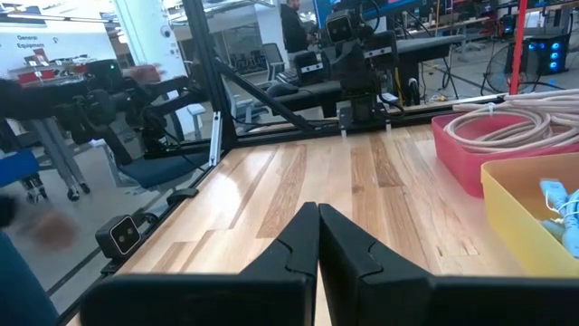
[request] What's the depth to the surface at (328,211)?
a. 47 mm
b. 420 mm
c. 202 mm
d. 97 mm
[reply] d.
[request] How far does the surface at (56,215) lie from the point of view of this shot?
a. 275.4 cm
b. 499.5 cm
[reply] a.
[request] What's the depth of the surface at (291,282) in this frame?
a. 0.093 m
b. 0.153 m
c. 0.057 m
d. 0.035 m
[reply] d.
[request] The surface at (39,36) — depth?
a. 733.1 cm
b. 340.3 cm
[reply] b.
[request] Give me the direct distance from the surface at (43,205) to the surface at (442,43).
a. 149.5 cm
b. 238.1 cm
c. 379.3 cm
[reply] c.
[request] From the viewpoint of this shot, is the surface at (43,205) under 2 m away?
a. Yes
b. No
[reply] b.
